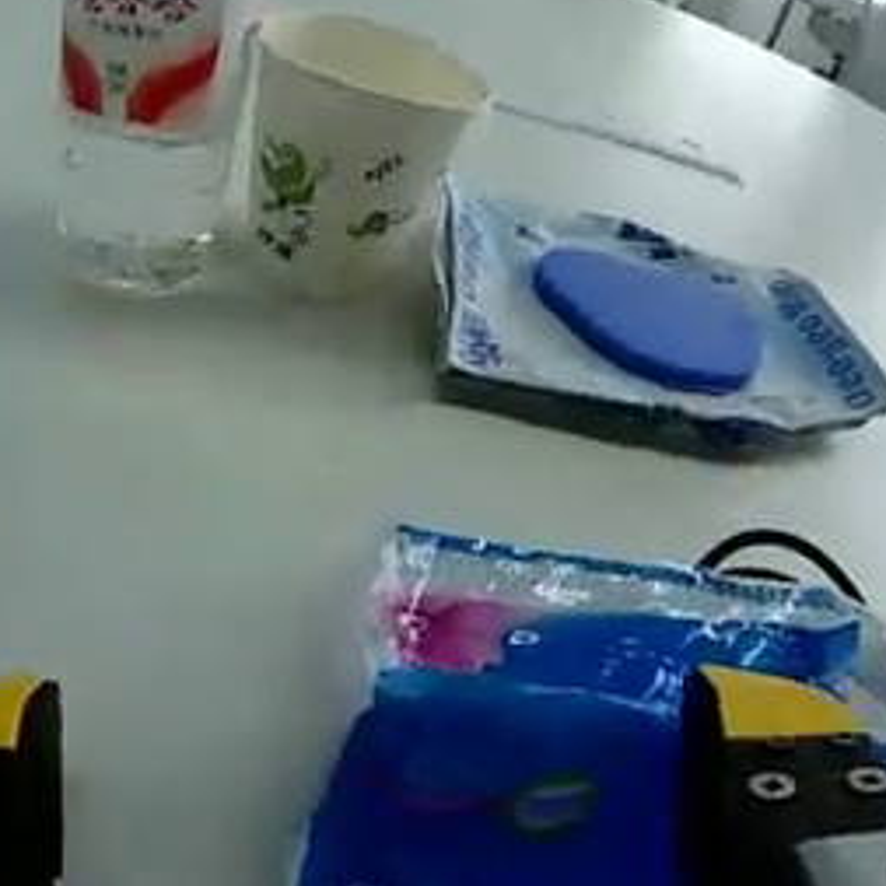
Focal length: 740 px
Query: The paper cup width?
Result: 5.9cm
Query: Depth reading at the paper cup?
Result: 19.5cm
